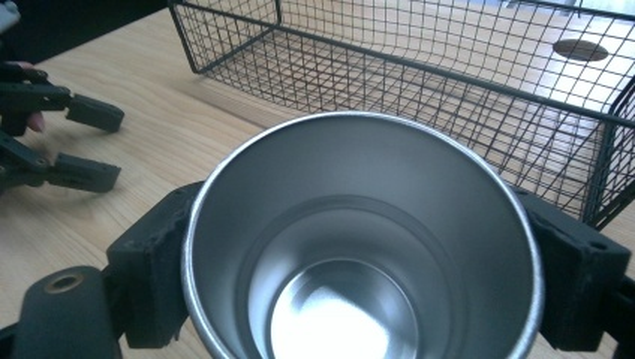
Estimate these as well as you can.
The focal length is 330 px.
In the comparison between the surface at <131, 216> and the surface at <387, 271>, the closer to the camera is the surface at <387, 271>.
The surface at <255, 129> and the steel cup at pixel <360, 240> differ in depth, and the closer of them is the steel cup at pixel <360, 240>.
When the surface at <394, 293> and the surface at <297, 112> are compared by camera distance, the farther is the surface at <297, 112>.
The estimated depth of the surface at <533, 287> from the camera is 0.064 m.
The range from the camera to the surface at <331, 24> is 0.427 m.
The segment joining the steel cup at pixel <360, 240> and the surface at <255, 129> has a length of 0.201 m.
